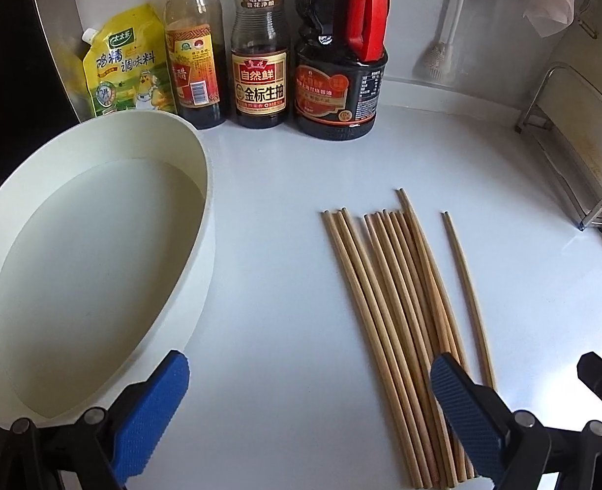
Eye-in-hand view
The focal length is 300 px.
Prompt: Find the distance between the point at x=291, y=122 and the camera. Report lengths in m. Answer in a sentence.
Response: Seen from the camera, the point at x=291, y=122 lies at a depth of 0.355 m.

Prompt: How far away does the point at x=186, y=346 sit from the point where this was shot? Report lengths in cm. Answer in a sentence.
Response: The estimated depth of the point at x=186, y=346 from the camera is 20.2 cm.

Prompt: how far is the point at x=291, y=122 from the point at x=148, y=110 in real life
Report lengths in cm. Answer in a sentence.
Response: Going straight from the point at x=148, y=110 to the point at x=291, y=122 covers 17.8 cm.

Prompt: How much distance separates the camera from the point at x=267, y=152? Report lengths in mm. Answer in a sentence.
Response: From where the picture was taken, the point at x=267, y=152 is about 321 mm away.

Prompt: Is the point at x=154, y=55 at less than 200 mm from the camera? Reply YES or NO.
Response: NO.

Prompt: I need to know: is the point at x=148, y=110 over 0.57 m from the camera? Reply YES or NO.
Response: NO.

